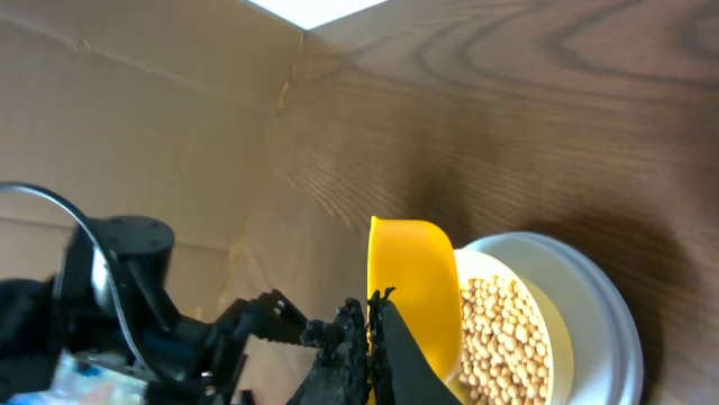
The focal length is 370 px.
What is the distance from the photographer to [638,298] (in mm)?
223

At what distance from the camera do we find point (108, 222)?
11.39 inches

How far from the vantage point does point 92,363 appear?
11.42 inches

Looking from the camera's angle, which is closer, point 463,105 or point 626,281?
point 626,281

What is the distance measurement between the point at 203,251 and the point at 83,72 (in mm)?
480

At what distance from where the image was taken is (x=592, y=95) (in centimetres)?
27.5

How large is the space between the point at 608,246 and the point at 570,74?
0.468ft

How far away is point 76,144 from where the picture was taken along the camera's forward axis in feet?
2.518

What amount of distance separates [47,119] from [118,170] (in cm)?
15.6

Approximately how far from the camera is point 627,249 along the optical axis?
23.3 centimetres

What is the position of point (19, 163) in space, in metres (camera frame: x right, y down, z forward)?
(-0.685, -0.075, 0.735)

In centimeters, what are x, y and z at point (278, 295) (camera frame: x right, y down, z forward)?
(-7.2, 8.7, 33.6)

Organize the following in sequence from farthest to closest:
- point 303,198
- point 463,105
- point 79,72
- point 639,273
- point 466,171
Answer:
1. point 79,72
2. point 303,198
3. point 463,105
4. point 466,171
5. point 639,273

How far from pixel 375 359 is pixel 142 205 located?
3.085 feet

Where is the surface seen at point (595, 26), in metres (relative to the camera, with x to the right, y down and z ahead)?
(0.189, -0.137, 0.285)

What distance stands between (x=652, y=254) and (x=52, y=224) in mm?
1009

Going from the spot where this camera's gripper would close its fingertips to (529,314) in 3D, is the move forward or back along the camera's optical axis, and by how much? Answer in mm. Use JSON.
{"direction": "forward", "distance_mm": 135}

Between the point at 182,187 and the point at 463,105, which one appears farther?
the point at 182,187

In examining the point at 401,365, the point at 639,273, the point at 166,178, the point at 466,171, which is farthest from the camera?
the point at 166,178

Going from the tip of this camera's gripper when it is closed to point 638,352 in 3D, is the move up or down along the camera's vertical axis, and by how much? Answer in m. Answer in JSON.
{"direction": "down", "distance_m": 0.051}

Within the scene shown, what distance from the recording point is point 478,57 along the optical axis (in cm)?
38.6

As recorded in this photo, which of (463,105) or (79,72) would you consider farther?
(79,72)

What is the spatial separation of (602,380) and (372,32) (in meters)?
0.564

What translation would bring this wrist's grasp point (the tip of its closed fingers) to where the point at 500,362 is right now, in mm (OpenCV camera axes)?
(94, 70, 140)

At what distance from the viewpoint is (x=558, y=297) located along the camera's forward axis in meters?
0.223

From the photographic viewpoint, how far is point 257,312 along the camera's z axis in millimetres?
287

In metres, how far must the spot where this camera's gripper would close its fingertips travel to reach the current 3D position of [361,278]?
0.384
